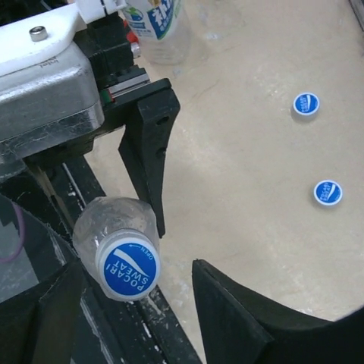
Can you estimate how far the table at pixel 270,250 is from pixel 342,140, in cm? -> 15.5 cm.
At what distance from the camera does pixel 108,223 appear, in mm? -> 186 mm.
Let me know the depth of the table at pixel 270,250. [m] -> 0.403 m.
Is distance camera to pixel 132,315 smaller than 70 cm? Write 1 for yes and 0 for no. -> 1
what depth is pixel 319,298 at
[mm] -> 382 mm.
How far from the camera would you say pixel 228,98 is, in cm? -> 45.1 cm.
